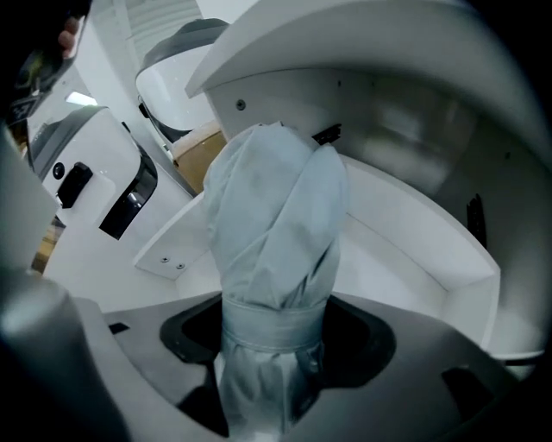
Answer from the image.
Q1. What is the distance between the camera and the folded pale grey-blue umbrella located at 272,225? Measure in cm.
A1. 6.1cm

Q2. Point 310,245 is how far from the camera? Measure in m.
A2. 0.062m

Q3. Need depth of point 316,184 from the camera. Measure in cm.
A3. 6.3cm

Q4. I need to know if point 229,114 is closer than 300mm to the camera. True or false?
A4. true

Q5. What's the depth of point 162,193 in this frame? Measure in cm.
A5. 37.1cm

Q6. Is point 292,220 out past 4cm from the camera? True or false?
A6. true

